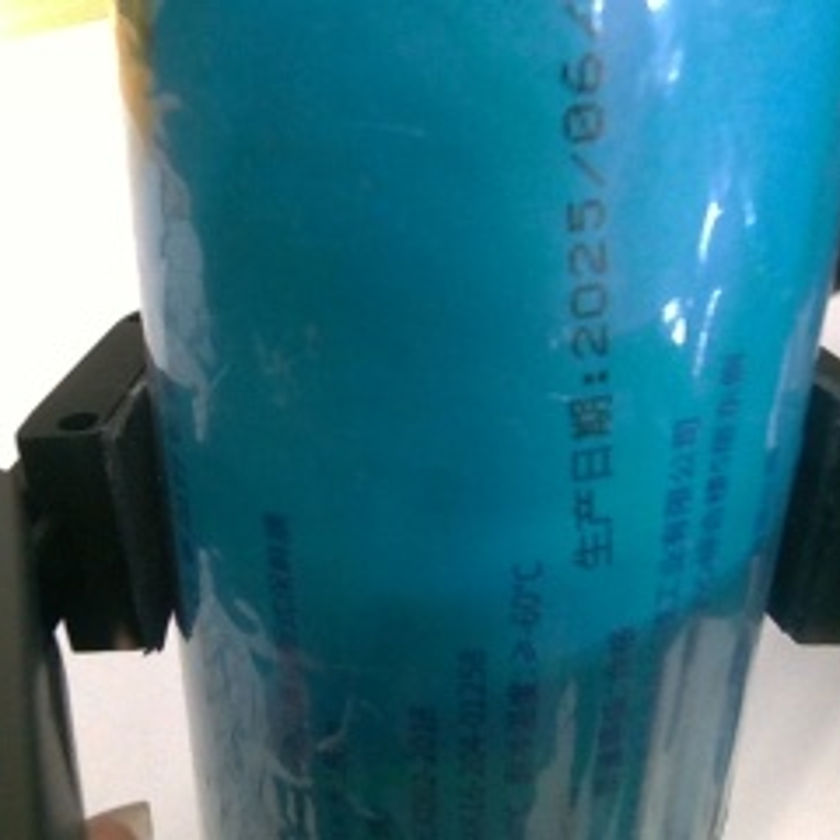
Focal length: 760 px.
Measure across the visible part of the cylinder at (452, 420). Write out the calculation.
Real span ≈ 6.4 cm
Endpoints: (159, 420), (803, 420)
Span in pixels = 803 - 159 = 644 px
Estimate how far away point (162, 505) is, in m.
0.089
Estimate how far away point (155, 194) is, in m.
0.067
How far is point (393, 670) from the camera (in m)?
0.069
